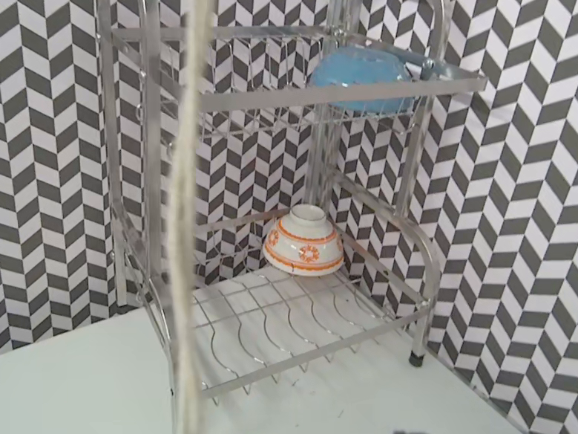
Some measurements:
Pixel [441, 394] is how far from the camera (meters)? ~0.652 metres
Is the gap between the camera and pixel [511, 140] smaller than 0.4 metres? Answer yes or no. no
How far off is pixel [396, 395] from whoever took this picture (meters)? ~0.634 metres
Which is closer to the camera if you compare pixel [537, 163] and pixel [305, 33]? pixel [537, 163]
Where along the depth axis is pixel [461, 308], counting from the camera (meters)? ~0.660 metres
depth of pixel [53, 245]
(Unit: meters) ~0.591 metres
